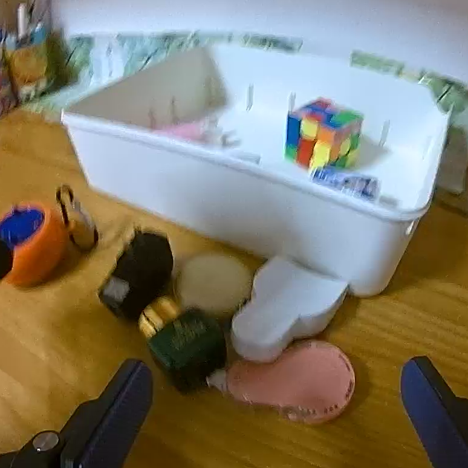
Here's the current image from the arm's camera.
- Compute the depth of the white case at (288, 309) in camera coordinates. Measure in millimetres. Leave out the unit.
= 213
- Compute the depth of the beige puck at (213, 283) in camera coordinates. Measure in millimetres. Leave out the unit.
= 240
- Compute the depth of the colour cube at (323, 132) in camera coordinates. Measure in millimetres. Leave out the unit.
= 323
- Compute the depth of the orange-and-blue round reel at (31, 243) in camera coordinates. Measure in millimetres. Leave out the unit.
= 231
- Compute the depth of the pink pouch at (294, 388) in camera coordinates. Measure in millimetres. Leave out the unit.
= 189
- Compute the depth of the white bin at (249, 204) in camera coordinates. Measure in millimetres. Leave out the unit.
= 236
